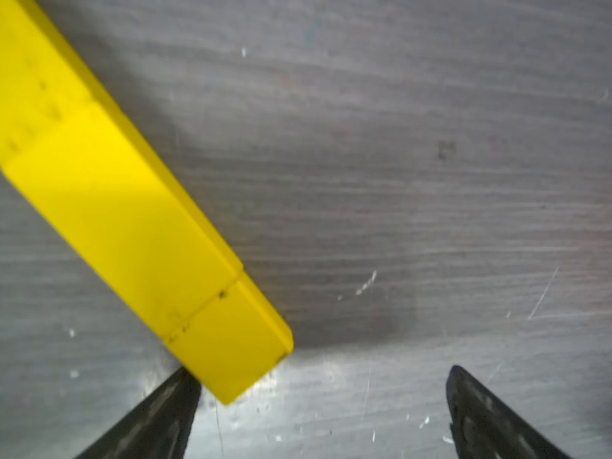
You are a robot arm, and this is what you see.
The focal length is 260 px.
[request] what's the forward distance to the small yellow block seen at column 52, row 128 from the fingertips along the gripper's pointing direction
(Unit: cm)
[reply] Approx. 0.8 centimetres.
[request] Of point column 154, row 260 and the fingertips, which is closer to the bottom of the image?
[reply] The fingertips.
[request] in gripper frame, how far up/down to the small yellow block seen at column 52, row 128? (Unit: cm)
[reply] Up 8.0 centimetres.
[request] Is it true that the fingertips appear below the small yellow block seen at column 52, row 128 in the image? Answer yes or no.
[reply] Yes.
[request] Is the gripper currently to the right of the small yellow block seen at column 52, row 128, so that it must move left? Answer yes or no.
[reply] Yes
